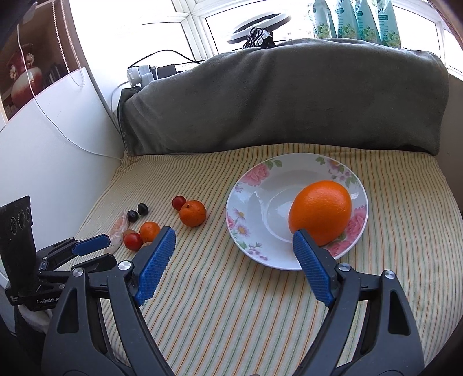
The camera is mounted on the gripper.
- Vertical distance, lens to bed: 19.3 cm
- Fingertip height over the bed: 8.4 cm
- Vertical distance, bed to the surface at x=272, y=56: 17.3 cm
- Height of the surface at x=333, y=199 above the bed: 6.0 cm
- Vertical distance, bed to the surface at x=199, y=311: 0.0 cm
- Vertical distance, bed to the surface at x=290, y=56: 16.9 cm
